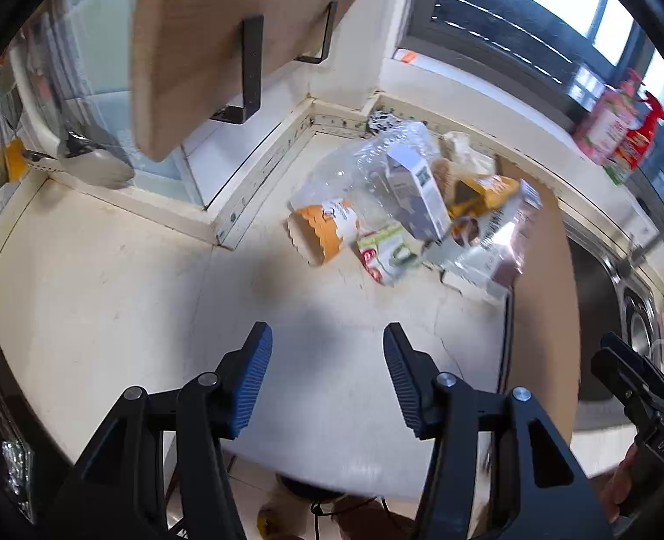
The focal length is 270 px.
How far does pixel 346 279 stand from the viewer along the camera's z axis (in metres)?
0.274

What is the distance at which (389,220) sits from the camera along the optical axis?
310 millimetres

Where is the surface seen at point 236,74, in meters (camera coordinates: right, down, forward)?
(-0.067, -0.136, 0.143)

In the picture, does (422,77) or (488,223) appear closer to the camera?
(488,223)

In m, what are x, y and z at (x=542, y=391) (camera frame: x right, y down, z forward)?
(0.256, 0.150, 0.227)

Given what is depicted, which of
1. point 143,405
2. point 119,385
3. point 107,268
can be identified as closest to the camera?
point 143,405

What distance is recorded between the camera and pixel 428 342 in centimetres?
25.3

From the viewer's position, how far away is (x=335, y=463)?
0.192 m

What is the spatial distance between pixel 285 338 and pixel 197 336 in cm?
8.6

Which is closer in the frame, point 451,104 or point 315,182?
point 315,182

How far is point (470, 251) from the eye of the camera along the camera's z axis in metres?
0.269

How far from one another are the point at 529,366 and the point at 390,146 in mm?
303

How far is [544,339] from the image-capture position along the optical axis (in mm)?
258

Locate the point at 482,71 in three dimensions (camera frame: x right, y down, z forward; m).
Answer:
(0.317, -0.410, 0.377)

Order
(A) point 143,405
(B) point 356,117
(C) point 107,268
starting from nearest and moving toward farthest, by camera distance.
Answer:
(A) point 143,405, (C) point 107,268, (B) point 356,117

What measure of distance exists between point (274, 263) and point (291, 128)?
199mm

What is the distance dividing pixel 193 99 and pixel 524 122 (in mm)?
527

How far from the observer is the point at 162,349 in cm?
21.8

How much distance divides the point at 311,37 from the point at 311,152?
17.0 cm

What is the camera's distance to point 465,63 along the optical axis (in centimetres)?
37.9

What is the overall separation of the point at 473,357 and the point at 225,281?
27.4 centimetres

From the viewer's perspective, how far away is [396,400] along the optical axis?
0.224 m
